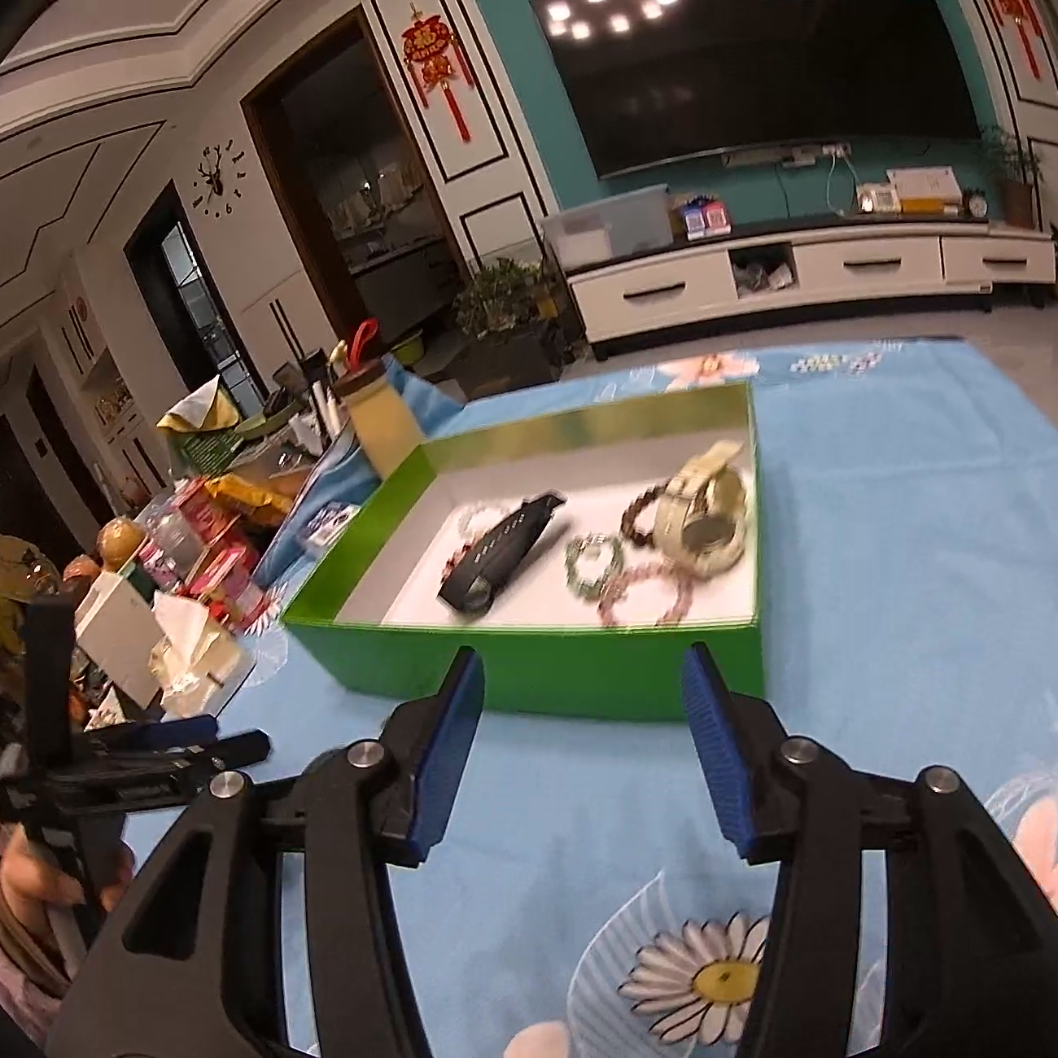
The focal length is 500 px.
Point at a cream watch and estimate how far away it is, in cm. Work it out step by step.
Pixel: (717, 516)
Edge pixels: (699, 456), (699, 578)
Apparent size = 578 - 456 = 122 px
Physical size ≈ 6.8 cm
Depth = focal length · physical size / apparent size = 500 · 6.8 / 122 = 27.9 cm
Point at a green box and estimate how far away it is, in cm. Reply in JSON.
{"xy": [559, 670], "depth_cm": 20.8}
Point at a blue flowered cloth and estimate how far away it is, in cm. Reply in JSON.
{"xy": [961, 601], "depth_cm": 20.8}
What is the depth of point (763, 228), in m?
1.523
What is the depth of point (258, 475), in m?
0.568
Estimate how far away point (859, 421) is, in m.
0.357
